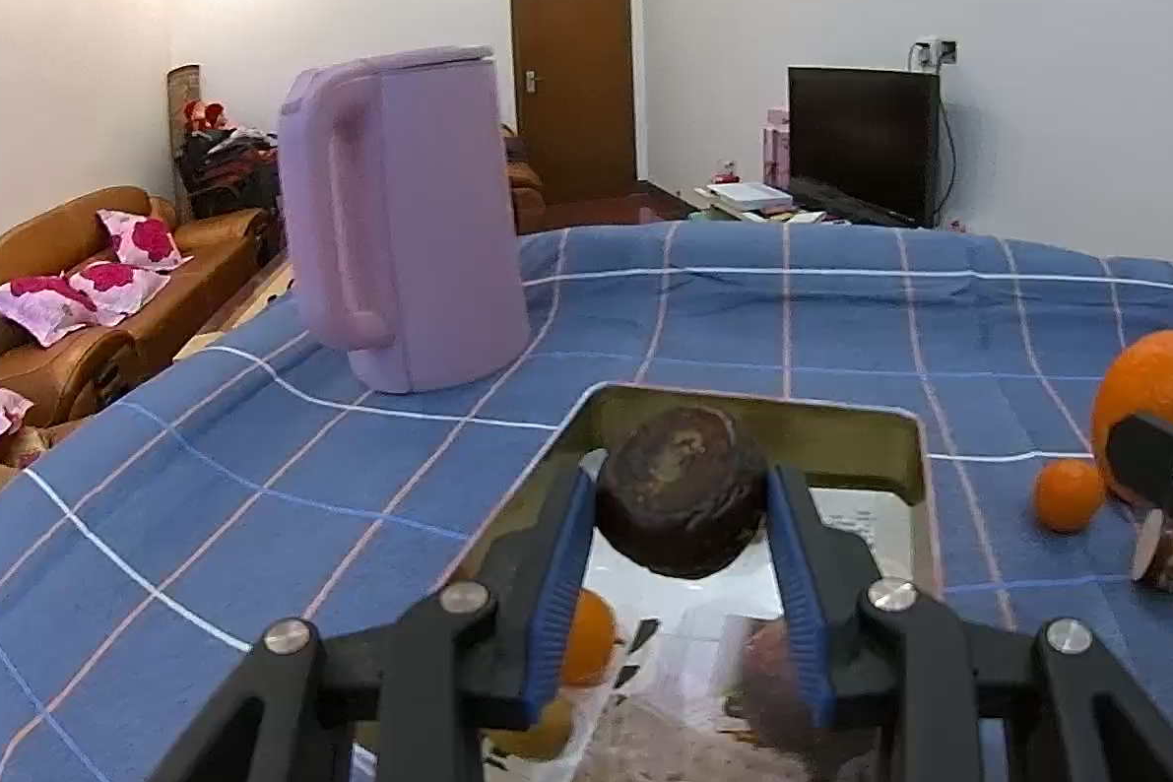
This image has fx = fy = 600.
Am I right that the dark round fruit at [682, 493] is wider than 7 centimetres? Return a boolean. false
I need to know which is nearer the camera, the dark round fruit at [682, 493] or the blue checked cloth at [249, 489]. the dark round fruit
